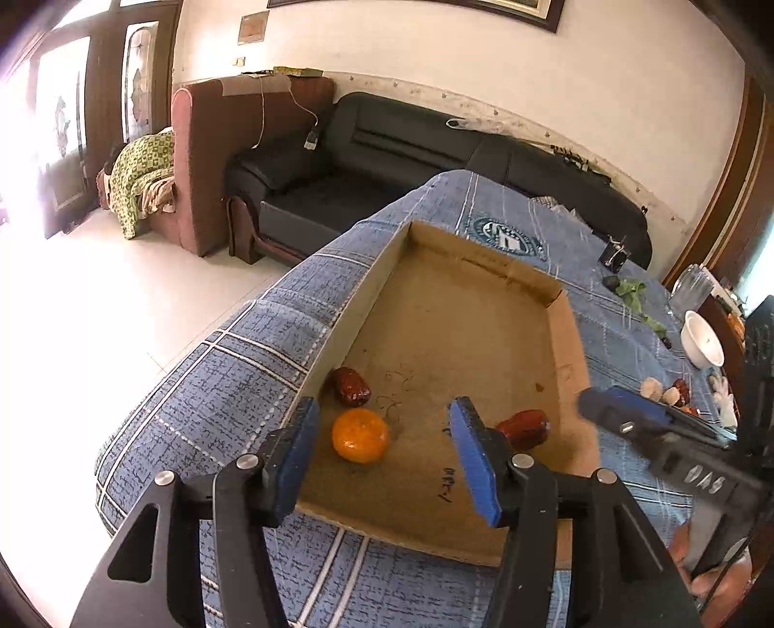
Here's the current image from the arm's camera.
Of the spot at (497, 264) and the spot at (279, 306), the spot at (497, 264) is higher.
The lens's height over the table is 176 mm.
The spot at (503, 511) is 109 mm above the table.
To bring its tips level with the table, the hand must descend 60 mm.
